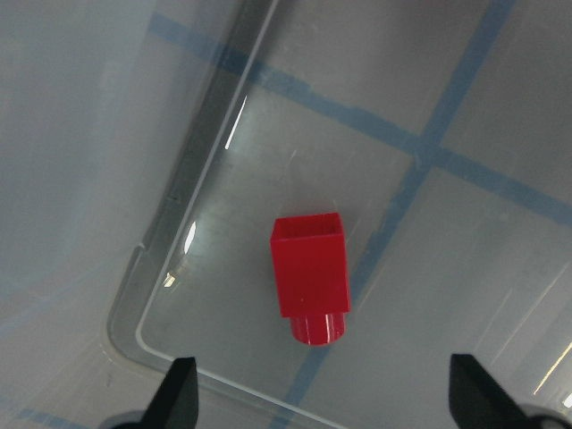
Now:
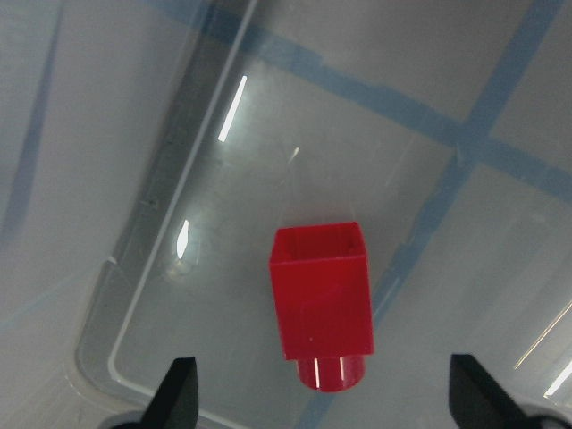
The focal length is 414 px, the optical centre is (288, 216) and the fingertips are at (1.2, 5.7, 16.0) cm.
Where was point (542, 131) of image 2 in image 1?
[478, 142]
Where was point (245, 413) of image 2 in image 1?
[249, 375]
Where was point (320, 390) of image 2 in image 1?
[310, 343]
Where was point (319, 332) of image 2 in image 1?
[309, 294]
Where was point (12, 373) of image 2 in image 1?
[56, 341]
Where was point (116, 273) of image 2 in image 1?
[145, 257]
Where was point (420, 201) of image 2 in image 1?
[388, 197]
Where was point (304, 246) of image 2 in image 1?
[296, 229]
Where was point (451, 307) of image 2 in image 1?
[415, 283]
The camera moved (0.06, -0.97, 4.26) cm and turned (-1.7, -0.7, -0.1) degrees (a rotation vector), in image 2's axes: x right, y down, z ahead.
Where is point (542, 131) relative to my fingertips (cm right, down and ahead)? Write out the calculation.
In image 1: (478, 142)
Lens distortion: small
Without the rotation = (478, 142) rotated by (1.7, 0.7, 0.1) degrees = (485, 129)
Parallax in x = 485 − 542 = -57 px
Pixels from centre = 485 − 288 = 197 px
Depth = (focal length × move right − pixels from centre × move ahead) / parallax = (414 × 0.06 − 197 × 4.26) / (-57) = (24.84 − 839.22) / (-57) = -814.38 / (-57) = 14.3 cm
Right of the camera = (x − centre x) × depth / focal length = (542 − 288) × 14.3 / 414 = 8.8 cm
Down from the camera = (y − centre y) × depth / focal length = (131 − 216) × 14.3 / 414 = -2.9 cm
Offset = (right, down, depth) − fingertips = (8.8, -2.9, 14.3) − (1.2, 5.7, 16.0) = (7.6, -8.6, -1.7) cm
Between the fingers? no
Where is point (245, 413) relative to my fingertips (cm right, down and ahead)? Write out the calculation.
In image 1: (249, 375)
Lens distortion: small
Without the rotation = (249, 375) rotated by (1.7, 0.7, 0.1) degrees = (254, 361)
Parallax in y = 361 − 413 = -52 px
Pixels from centre = 361 − 216 = 145 px
Depth = (focal length × move down − pixels from centre × move ahead) / parallax = (414 × (-0.97) − 145 × 4.26) / (-52) = (-401.58 − 617.7) / (-52) = -1019.28 / (-52) = 19.6 cm
Right of the camera = (x − centre x) × depth / focal length = (245 − 288) × 19.6 / 414 = -2.0 cm
Down from the camera = (y − centre y) × depth / focal length = (413 − 216) × 19.6 / 414 = 9.3 cm
Offset = (right, down, depth) − fingertips = (-2.0, 9.3, 19.6) − (1.2, 5.7, 16.0) = (-3.2, 3.6, 3.6) cm
Between the fingers? no
